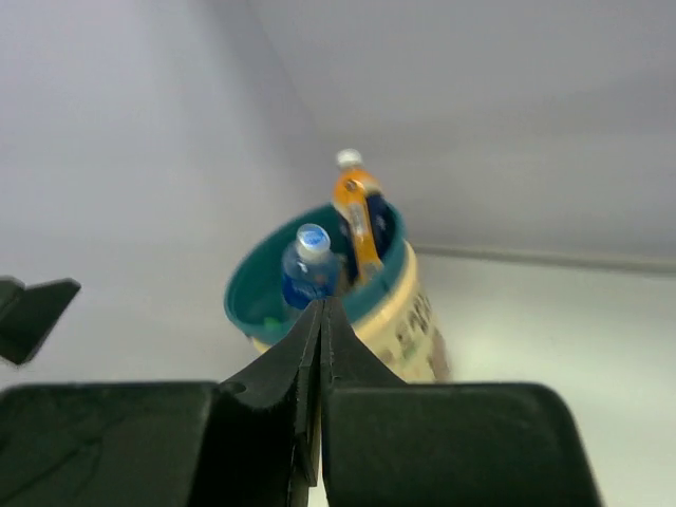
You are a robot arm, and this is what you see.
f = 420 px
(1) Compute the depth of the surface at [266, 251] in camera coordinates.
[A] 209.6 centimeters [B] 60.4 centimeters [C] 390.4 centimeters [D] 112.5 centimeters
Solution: [B] 60.4 centimeters
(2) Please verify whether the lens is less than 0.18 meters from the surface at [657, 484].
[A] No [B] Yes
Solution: [A] No
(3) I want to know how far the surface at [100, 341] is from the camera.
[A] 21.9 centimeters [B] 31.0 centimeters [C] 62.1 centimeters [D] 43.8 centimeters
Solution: [C] 62.1 centimeters
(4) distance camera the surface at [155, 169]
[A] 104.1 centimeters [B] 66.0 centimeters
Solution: [B] 66.0 centimeters
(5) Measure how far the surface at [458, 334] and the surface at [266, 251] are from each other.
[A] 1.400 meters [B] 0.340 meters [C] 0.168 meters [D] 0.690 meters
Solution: [B] 0.340 meters
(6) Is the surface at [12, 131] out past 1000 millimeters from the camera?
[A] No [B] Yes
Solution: [A] No
